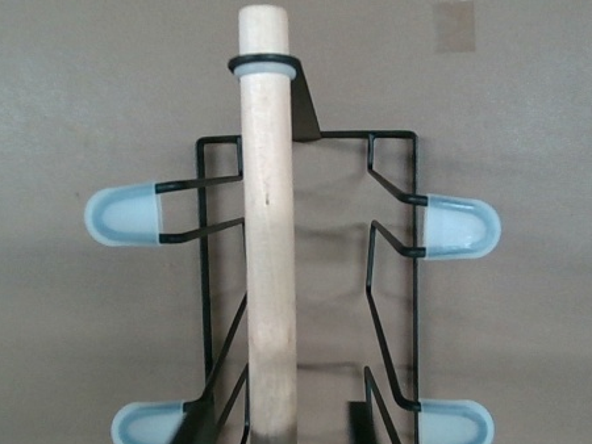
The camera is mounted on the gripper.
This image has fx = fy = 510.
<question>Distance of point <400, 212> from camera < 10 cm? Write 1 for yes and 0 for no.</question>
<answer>0</answer>
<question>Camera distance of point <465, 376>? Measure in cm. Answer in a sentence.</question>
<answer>The camera is 30.9 cm from point <465, 376>.</answer>
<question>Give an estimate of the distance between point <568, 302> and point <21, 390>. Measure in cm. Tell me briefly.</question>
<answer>35.5 cm or so.</answer>
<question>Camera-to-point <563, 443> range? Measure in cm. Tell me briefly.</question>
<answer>30.5 cm or so.</answer>
